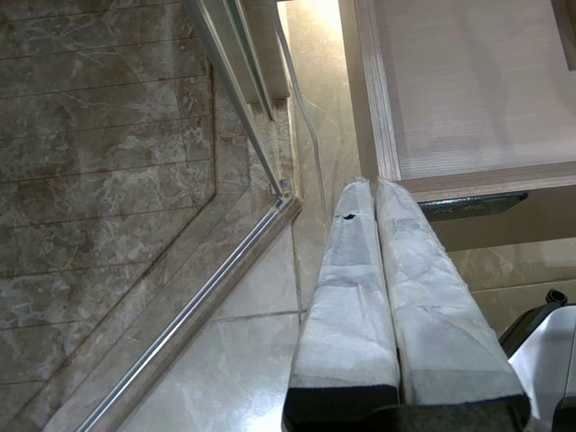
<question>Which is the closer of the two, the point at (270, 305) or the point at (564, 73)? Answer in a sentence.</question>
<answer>Checking the point at (270, 305) against the point at (564, 73), the one with less depth is the point at (564, 73).</answer>
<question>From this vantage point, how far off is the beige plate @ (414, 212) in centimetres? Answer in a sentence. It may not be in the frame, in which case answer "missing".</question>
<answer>missing</answer>
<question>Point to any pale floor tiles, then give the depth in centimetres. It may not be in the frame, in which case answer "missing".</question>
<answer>(237, 387), 65.4 centimeters</answer>
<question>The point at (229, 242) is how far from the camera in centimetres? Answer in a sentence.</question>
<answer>The depth of the point at (229, 242) is 68.5 centimeters.</answer>
